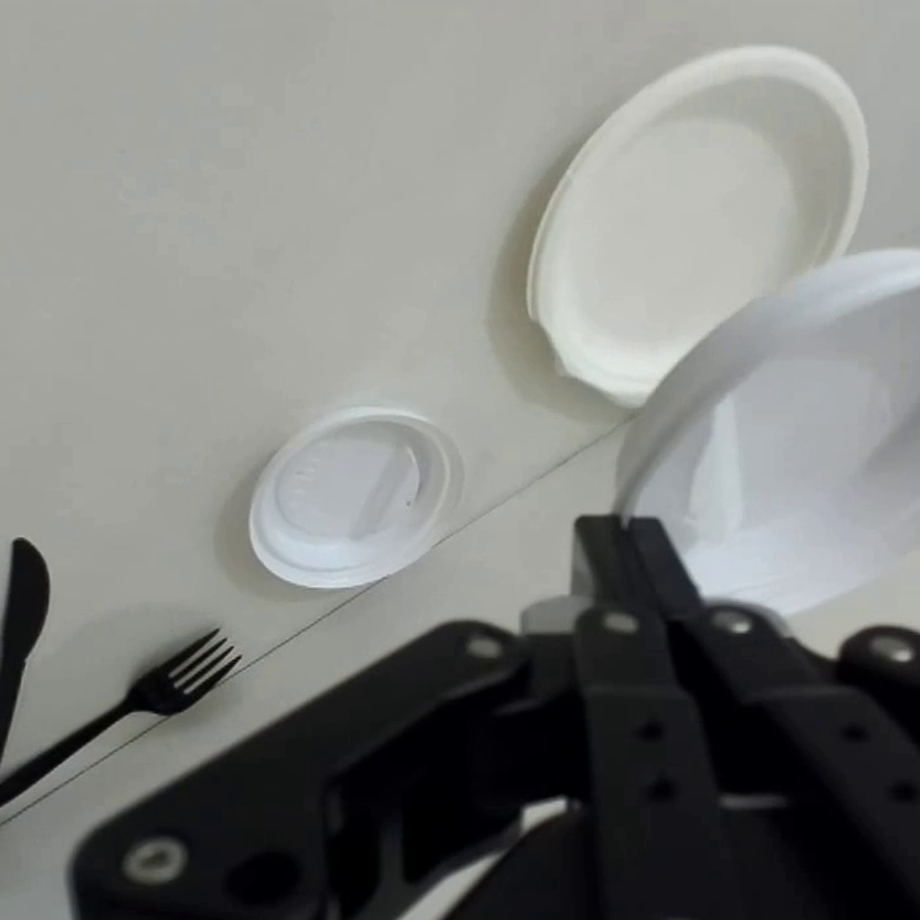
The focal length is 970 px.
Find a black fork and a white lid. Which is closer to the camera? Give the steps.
Black fork: at (188, 674), depth ≈ 43.5 cm
White lid: at (707, 200), depth ≈ 38.5 cm
Comparison: 38.5 < 43.5
Answer: white lid
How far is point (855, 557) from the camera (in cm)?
20.8
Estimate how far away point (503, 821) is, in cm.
12.4
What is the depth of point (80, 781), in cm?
46.7
